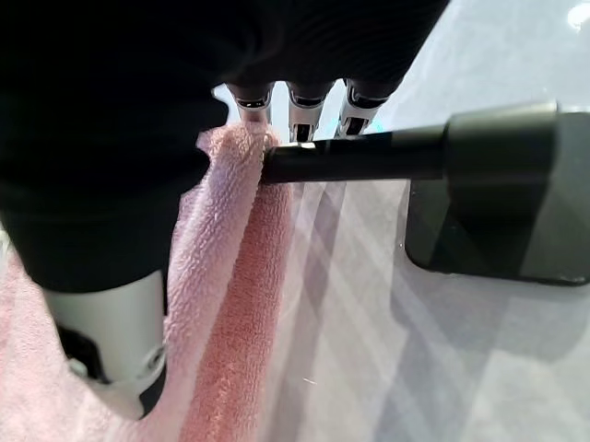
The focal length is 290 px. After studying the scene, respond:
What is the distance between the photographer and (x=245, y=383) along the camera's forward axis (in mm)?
158

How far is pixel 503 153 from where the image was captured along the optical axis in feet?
0.317

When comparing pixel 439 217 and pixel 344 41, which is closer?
pixel 344 41

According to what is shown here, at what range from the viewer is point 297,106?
0.124 meters

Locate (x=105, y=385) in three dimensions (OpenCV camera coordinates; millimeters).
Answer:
(-42, 36, 70)

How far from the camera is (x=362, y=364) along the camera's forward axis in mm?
157

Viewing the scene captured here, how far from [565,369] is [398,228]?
0.090 metres

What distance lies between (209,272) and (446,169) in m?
0.103

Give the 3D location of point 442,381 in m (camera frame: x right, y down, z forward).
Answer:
(0.073, 0.067, 0.132)

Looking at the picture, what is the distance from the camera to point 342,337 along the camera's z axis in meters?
0.171

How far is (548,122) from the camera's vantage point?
8.9 centimetres

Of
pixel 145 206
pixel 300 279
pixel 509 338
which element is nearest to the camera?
pixel 145 206

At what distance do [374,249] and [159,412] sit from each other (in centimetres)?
13.5

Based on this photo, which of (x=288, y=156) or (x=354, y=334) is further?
(x=354, y=334)

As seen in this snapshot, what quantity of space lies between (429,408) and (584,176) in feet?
0.408

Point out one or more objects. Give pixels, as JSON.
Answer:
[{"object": "bare rail", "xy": [368, 157]}]

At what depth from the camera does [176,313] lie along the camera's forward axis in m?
0.119

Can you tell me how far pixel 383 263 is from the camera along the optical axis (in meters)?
0.167
